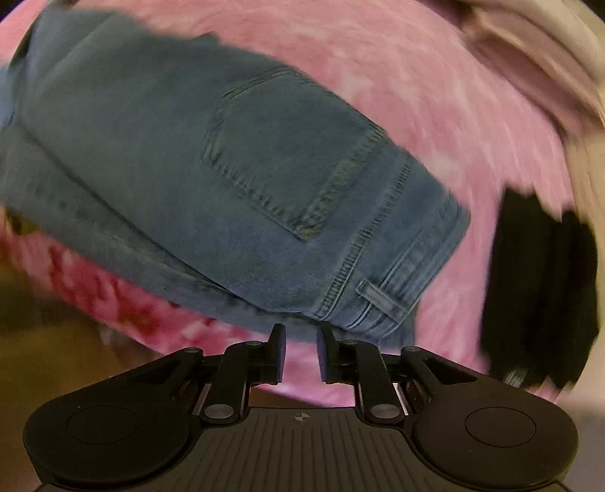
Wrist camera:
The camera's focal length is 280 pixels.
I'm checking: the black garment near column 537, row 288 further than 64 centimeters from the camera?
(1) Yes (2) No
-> (2) No
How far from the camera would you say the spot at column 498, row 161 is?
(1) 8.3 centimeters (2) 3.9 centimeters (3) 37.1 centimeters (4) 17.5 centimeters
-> (3) 37.1 centimeters
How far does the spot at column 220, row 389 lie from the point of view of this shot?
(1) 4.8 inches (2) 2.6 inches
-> (2) 2.6 inches
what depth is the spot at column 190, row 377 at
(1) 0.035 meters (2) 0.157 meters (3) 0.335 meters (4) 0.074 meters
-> (4) 0.074 meters
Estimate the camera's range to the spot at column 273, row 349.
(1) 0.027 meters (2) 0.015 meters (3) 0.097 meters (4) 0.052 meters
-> (3) 0.097 meters
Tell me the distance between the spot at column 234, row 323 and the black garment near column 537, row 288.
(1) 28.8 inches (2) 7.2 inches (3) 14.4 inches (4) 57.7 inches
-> (3) 14.4 inches
